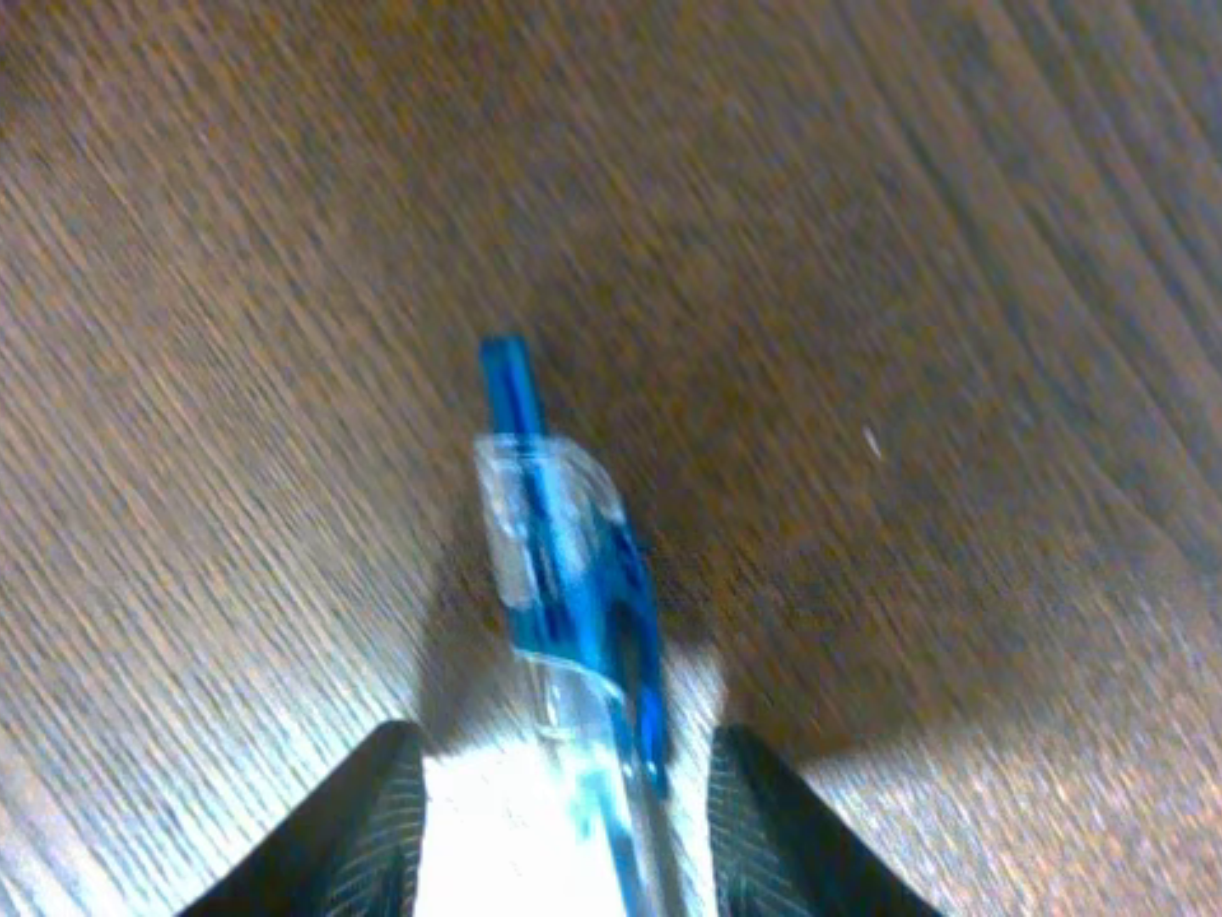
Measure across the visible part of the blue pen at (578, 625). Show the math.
Real size ≈ 1.7 cm
Edge pixels: (511, 643), (652, 606)
Apparent size = √((652 - 511)² + (643 - 606)²) = 146 px
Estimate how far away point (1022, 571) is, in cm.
9.2
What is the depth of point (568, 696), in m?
0.092
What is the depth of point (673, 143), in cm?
8.8
